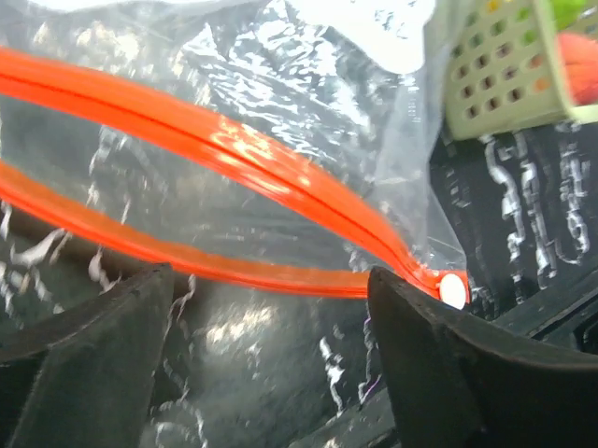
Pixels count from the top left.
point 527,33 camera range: 10.0 inches
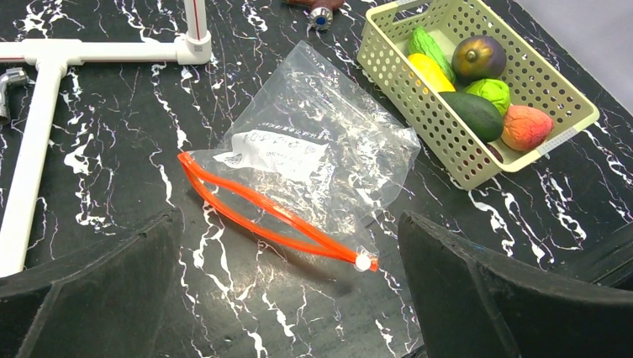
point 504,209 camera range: 20.1 inches
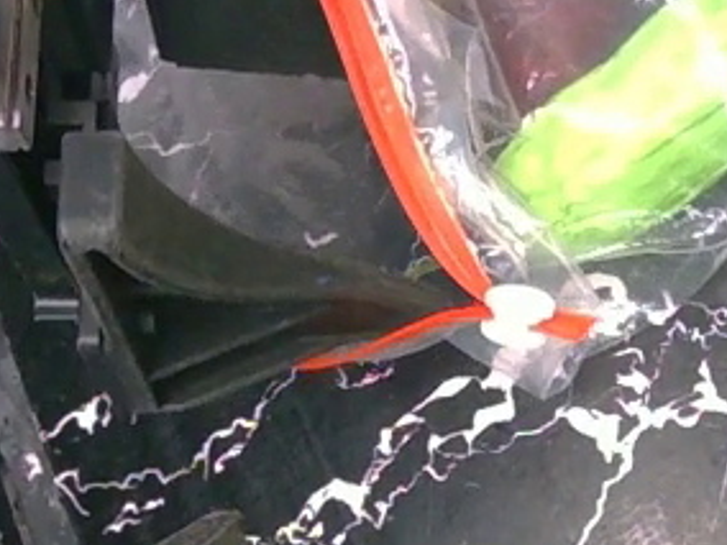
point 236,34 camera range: 12.2 inches
